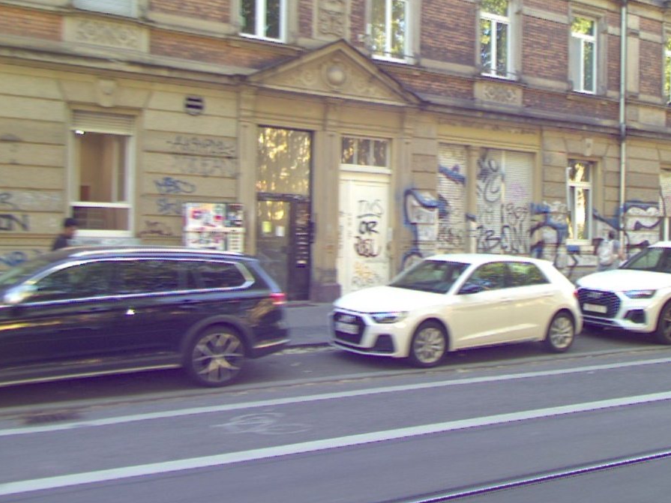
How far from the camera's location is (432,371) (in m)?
9.16

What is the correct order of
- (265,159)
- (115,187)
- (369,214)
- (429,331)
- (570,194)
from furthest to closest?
1. (570,194)
2. (265,159)
3. (369,214)
4. (115,187)
5. (429,331)

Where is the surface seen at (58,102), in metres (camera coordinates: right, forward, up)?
(-4.98, 13.45, 2.59)

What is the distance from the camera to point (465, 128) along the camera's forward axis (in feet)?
59.3

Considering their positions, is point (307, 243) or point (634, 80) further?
point (634, 80)

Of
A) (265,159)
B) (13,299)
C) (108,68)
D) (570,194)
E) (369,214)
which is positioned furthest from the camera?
(570,194)

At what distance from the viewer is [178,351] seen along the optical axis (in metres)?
8.20

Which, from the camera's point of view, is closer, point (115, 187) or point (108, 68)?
point (108, 68)

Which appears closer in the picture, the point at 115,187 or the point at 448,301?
the point at 448,301

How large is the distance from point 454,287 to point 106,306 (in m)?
4.61

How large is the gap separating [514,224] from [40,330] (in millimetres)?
14104

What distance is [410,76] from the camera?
56.4 feet

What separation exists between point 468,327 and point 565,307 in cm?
206

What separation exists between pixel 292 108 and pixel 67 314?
9011 mm

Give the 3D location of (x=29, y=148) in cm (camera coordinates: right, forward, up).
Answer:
(-541, 1322, 175)

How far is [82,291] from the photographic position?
863 centimetres

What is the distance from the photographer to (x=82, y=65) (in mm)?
13585

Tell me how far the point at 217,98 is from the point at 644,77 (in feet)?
42.4

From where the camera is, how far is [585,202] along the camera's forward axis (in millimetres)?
20517

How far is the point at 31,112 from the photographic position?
13237 mm

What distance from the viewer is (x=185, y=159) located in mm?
14604

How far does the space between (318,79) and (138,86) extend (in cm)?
381

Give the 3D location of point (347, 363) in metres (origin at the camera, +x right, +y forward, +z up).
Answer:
(0.16, 9.66, -1.41)
